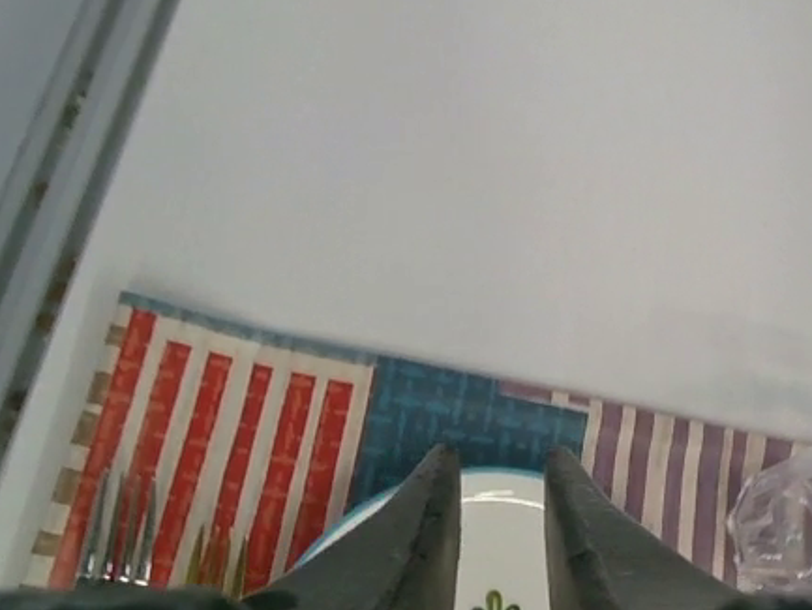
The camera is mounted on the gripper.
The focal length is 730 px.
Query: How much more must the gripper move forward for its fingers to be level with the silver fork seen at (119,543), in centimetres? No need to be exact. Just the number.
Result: 6
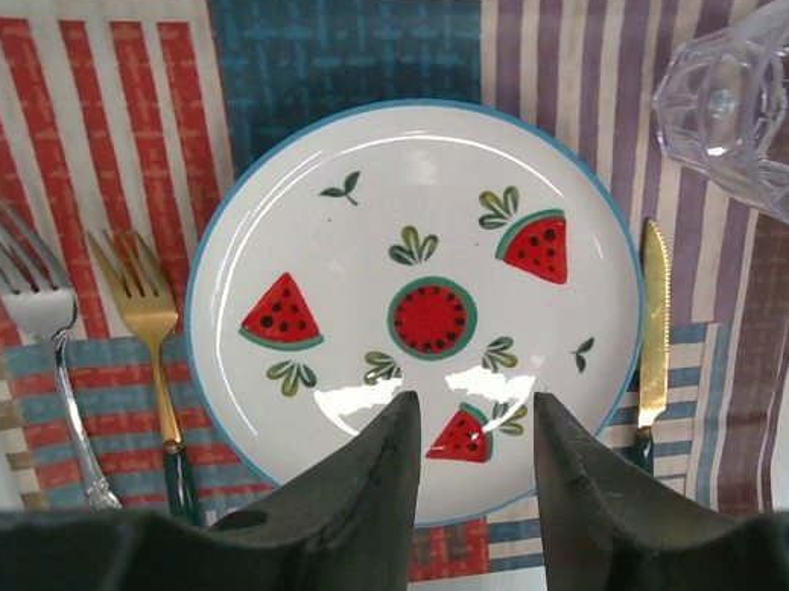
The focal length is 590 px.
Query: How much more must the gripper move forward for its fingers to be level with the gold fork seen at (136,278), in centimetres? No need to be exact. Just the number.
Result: 10
